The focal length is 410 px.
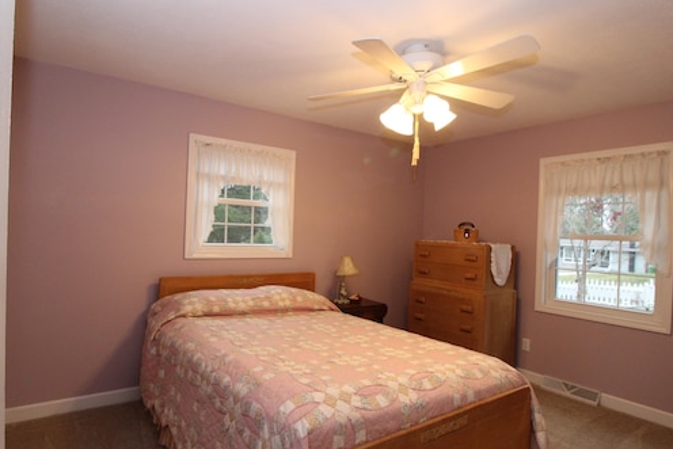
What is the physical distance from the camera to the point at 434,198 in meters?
4.88

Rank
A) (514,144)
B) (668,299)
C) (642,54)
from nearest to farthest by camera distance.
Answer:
1. (642,54)
2. (668,299)
3. (514,144)

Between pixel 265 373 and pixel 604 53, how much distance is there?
100 inches

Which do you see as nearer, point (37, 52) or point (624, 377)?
point (37, 52)

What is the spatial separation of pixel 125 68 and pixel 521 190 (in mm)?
3575

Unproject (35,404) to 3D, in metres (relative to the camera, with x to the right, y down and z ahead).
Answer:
(-2.06, 1.24, 2.65)

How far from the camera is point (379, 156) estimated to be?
180 inches

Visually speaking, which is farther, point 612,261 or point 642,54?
point 612,261

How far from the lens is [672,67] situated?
2.63 m

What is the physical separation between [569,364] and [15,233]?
444cm

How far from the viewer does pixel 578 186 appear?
3697 millimetres

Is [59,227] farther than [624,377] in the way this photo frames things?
No

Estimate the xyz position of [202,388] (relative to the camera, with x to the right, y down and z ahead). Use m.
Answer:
(-0.67, 0.82, 1.97)

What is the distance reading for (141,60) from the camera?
2.66m

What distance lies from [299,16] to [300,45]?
30cm

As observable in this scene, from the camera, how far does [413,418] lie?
5.46 ft

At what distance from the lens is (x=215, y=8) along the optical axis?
203cm

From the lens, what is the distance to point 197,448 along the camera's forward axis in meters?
1.90

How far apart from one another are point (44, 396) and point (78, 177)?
5.09 ft

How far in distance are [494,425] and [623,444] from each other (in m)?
1.52

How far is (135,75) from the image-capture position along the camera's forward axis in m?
2.93

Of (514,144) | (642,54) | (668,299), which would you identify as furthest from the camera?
(514,144)

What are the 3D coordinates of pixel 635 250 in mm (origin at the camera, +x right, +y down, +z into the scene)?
(2401, 215, 3423)
